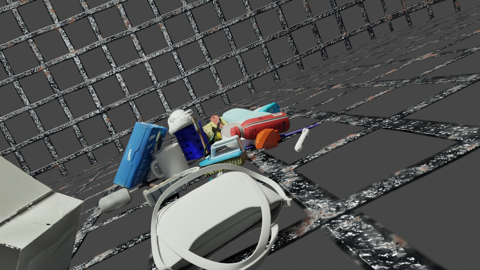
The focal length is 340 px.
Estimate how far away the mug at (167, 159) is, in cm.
109.8
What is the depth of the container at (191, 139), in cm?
123.7
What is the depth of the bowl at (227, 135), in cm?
106.4
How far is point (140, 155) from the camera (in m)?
1.086
